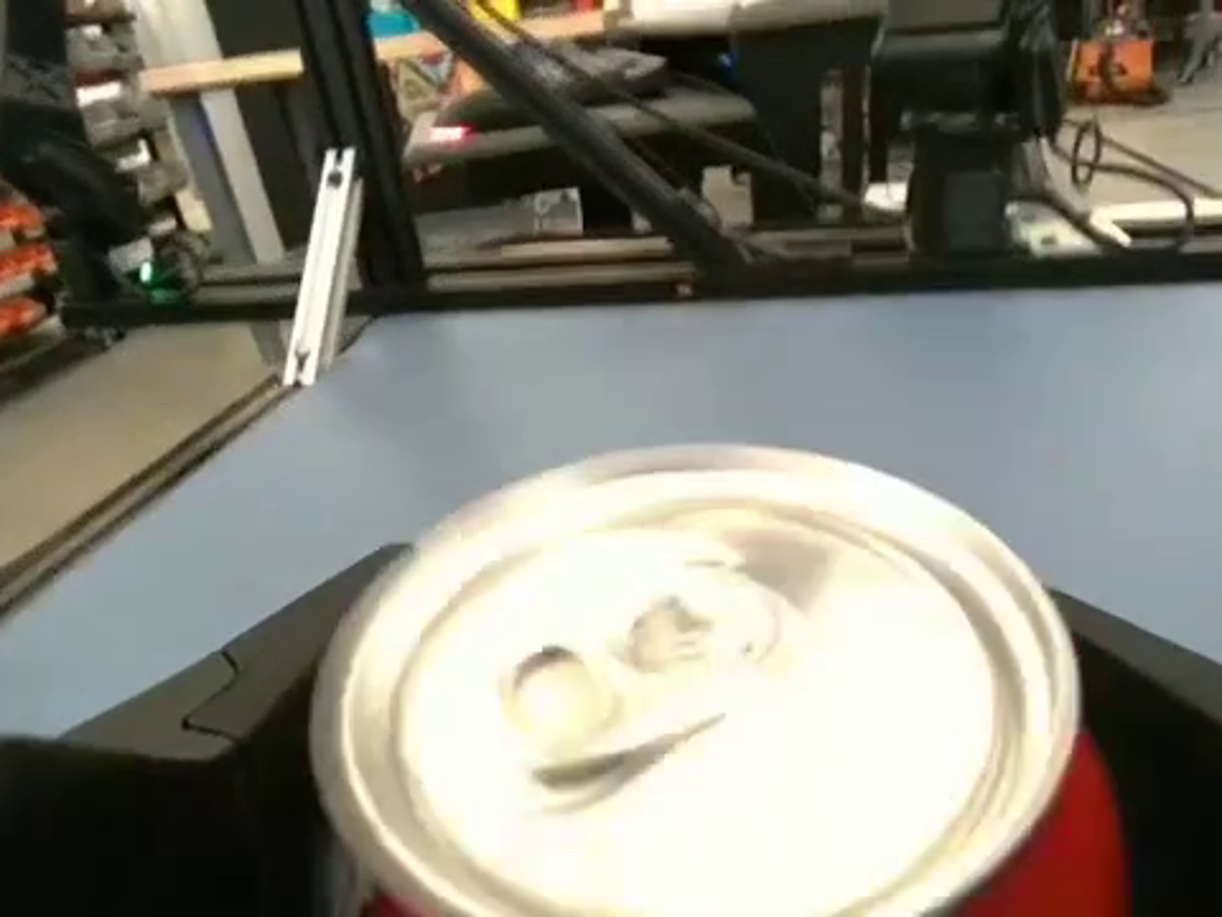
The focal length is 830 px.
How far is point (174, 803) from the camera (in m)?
0.053
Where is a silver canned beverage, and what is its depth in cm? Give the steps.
Position in the image: (693, 701)
Edges: (319, 681), (1075, 681)
Size in pixels = 1075 − 319 = 756 px
Physical size ≈ 6.4 cm
Depth = focal length × physical size ÷ size in pixels = 830 × 6.4 ÷ 756 = 7.0 cm
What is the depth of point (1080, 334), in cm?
39.6
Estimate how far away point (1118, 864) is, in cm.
6.5
